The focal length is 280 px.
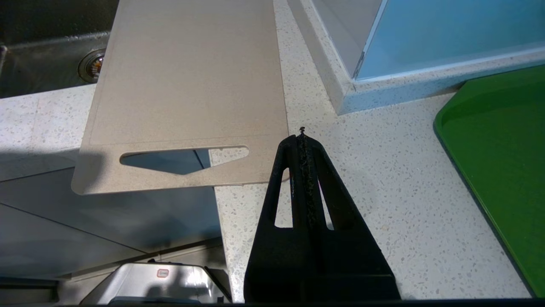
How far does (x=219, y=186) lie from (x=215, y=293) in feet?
1.982

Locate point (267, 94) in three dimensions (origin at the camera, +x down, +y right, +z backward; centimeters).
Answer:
(-7.9, -0.8, -36.4)

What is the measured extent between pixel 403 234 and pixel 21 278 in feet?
3.556

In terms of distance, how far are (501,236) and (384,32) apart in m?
0.236

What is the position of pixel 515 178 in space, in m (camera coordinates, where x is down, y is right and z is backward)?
(0.028, 0.277, -0.314)

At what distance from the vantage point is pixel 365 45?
10.95 inches

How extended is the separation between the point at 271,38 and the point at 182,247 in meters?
0.884

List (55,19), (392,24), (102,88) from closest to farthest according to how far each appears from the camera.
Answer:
(392,24) → (102,88) → (55,19)

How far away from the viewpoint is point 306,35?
388mm

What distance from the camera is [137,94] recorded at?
1.191ft

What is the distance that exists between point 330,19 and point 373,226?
0.247 meters

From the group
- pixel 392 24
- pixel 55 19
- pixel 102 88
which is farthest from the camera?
pixel 55 19

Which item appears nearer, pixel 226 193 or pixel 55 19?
pixel 226 193

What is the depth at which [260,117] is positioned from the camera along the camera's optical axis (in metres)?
0.348

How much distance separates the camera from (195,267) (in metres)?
0.818

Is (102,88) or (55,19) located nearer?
(102,88)

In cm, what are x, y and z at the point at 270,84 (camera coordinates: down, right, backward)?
(-9.3, -0.4, -37.1)

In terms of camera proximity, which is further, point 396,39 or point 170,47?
point 170,47

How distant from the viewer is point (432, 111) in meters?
0.352

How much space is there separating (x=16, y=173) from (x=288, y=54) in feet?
1.264

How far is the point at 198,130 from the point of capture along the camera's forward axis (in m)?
0.339

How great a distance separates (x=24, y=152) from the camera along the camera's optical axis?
32.8cm

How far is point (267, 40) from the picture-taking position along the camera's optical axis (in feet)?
1.333
